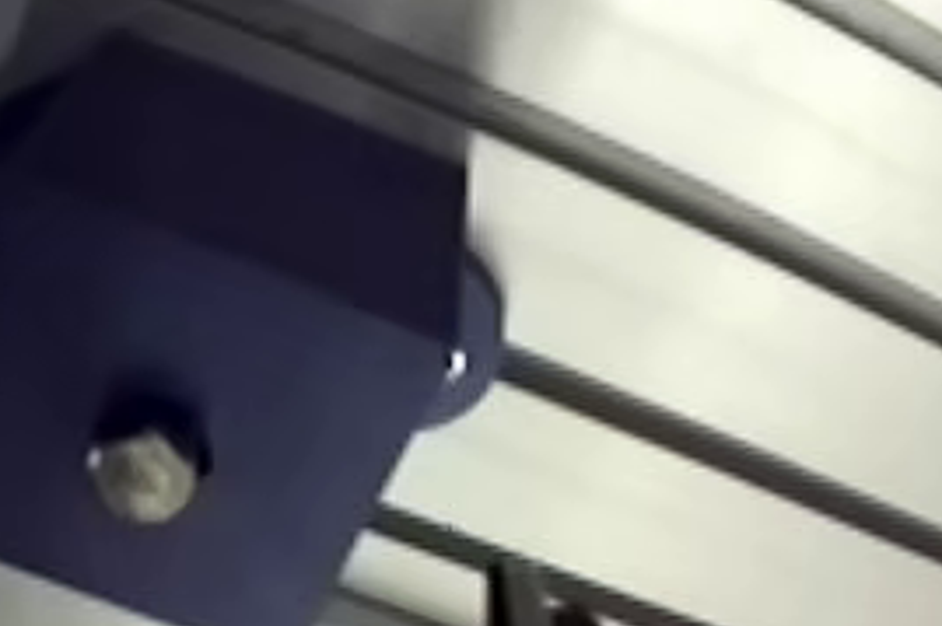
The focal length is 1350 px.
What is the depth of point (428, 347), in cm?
20.0
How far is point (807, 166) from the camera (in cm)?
25.2
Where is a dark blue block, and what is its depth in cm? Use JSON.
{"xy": [208, 236], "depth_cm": 19.7}
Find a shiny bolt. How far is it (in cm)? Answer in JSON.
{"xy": [145, 470], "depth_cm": 20.7}
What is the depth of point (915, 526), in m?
0.309
